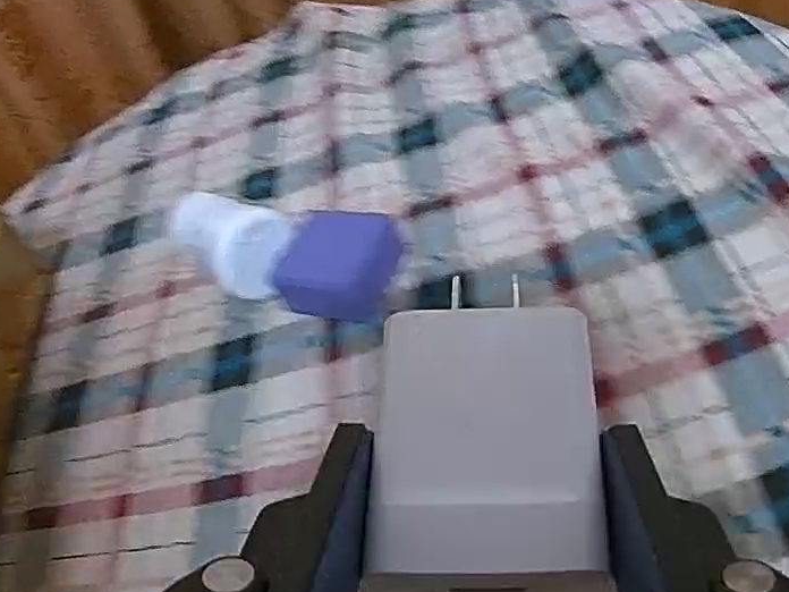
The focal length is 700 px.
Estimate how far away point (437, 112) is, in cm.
32.7
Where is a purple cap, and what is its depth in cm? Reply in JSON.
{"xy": [338, 262], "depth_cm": 24.2}
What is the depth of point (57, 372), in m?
0.268
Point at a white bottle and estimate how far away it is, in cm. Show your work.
Pixel: (237, 236)
Opposite edges: (215, 279), (241, 201)
Size in the image = sqrt((241 - 215)**2 + (279 - 201)**2) = 82 px
Real size ~ 3.1 cm
Distance = focal length * real size / size in the image = 700 * 3.1 / 82 = 26.5 cm
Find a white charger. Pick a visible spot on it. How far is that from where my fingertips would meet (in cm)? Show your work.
Where the fingertips would meet: pixel (486, 455), depth ~ 12.9 cm
White charger: pixel (489, 502), depth ~ 10.2 cm
Forward = object depth - fingertip depth = 10.2 - 12.9 = -2.7 cm
Right of the fingertips ~ 0.0 cm
Down from the fingertips ~ 0.0 cm
Distance = sqrt(forward**2 + right**2 + down**2) = sqrt((-2.7)**2 + 0.0**2 + 0.0**2) = 2.7 cm
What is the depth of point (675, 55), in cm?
30.0
